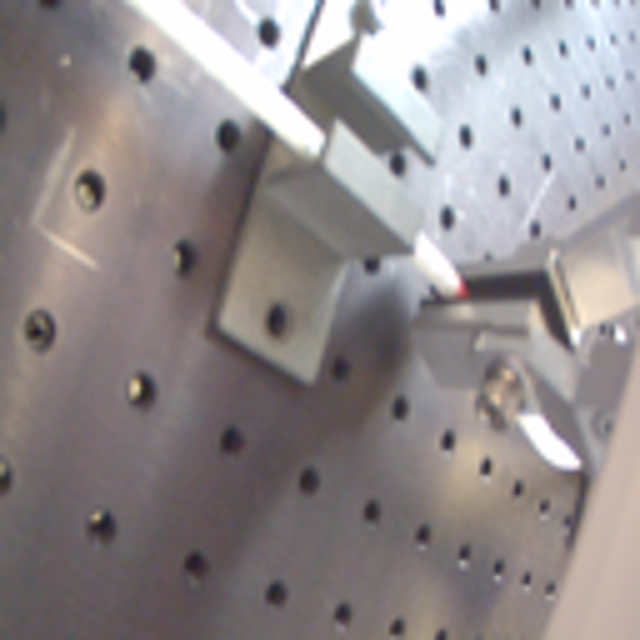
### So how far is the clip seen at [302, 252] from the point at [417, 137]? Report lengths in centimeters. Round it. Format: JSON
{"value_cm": 3}

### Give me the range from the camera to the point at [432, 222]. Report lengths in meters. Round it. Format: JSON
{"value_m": 0.16}

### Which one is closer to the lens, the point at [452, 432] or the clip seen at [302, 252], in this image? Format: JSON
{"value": "clip seen at [302, 252]"}

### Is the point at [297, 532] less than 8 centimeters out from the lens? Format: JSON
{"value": false}

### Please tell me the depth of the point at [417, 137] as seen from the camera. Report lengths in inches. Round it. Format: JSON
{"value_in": 5}

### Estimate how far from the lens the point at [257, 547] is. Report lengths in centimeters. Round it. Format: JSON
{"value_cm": 13}

